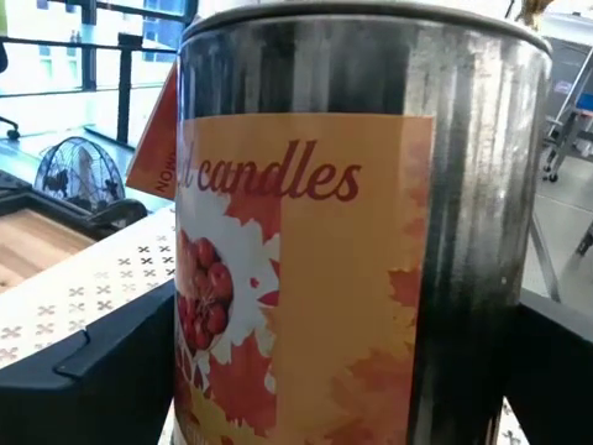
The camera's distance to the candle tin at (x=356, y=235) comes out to 6 centimeters.
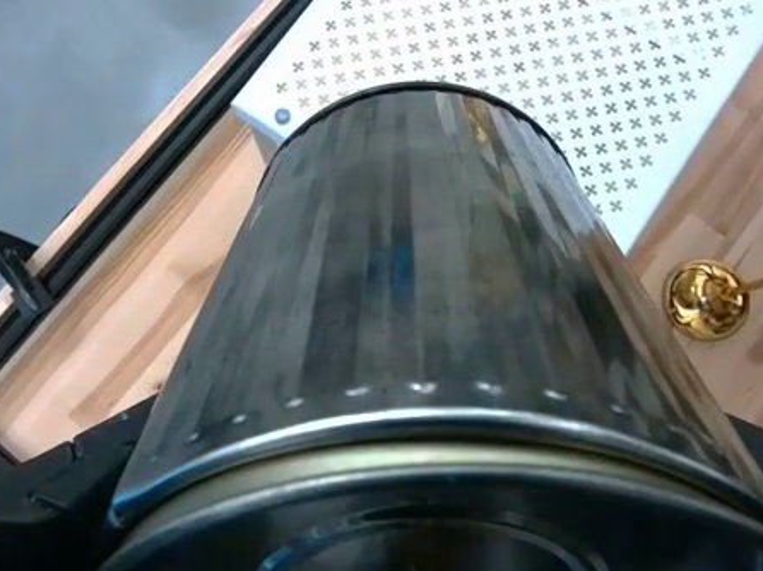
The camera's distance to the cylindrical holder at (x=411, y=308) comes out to 7 centimeters.
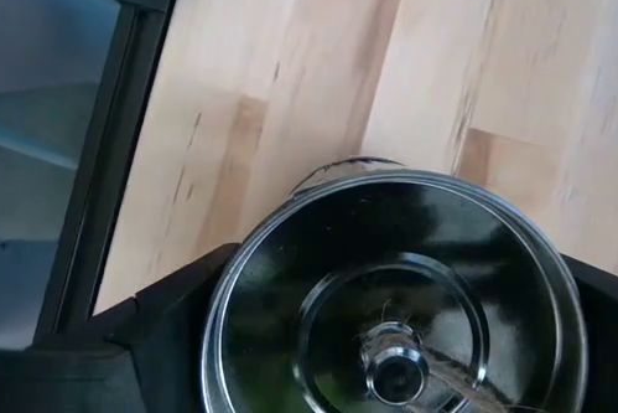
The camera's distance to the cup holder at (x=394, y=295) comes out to 8 centimeters.
